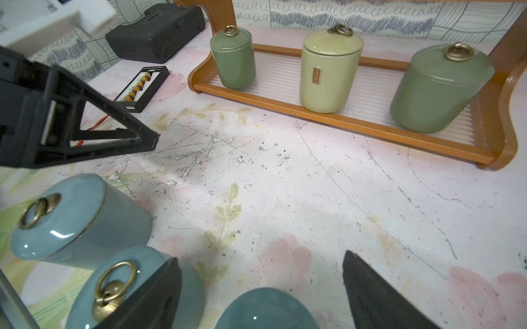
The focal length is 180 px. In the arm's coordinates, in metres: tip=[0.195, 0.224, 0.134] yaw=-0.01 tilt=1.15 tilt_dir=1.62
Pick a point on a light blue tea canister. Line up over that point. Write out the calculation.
Light blue tea canister: pixel (83, 222)
Going straight down, the gripper lands at: (276, 294)
Error right in the picture ~ -0.163 m
Error up in the picture ~ 0.040 m
Picture right, in the arm's axes = (cos(yaw), sin(yaw)) = (cos(-0.01), sin(-0.01)) = (1.000, -0.010)
Picture up, in the arm's axes = (-sin(yaw), cos(yaw)) = (0.010, 1.000)
Move = error right * picture right + error up * picture up = -0.163 * (1.000, -0.010) + 0.040 * (0.010, 1.000) = (-0.163, 0.042) m
Goal = tip + move = (0.195, 0.224) + (-0.163, 0.042) = (0.032, 0.266) m
Length of the move = sqrt((-0.163)**2 + 0.042**2) = 0.168 m
Lined up to begin with (within 0.02 m)? 0.168 >= 0.02, so no
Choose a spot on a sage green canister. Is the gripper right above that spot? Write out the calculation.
Sage green canister: pixel (231, 42)
Going straight down, the gripper lands at: (276, 294)
Error right in the picture ~ -0.054 m
Error up in the picture ~ 0.310 m
Picture right, in the arm's axes = (cos(yaw), sin(yaw)) = (cos(-0.01), sin(-0.01)) = (1.000, -0.010)
Picture up, in the arm's axes = (-sin(yaw), cos(yaw)) = (0.010, 1.000)
Move = error right * picture right + error up * picture up = -0.054 * (1.000, -0.010) + 0.310 * (0.010, 1.000) = (-0.051, 0.311) m
Goal = tip + move = (0.195, 0.224) + (-0.051, 0.311) = (0.144, 0.535) m
Length of the move = sqrt((-0.051)**2 + 0.311**2) = 0.315 m
Lined up (within 0.02 m)? 0.315 >= 0.02, so no
